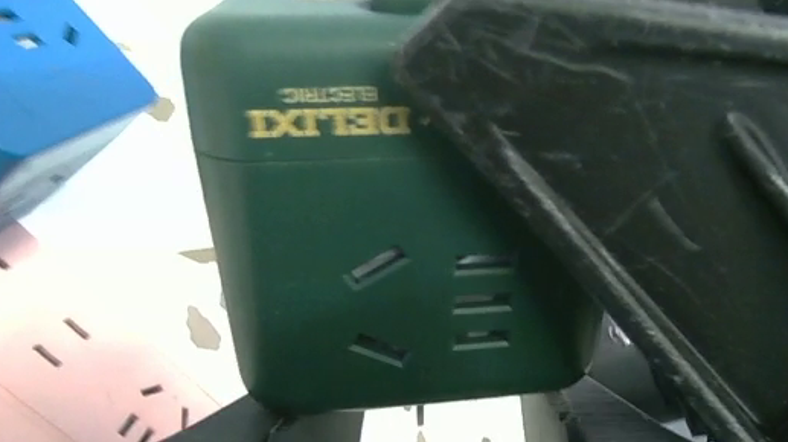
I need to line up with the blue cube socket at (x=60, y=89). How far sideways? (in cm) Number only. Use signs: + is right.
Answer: -8.6
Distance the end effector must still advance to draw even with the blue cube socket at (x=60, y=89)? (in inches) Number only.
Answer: 1.3
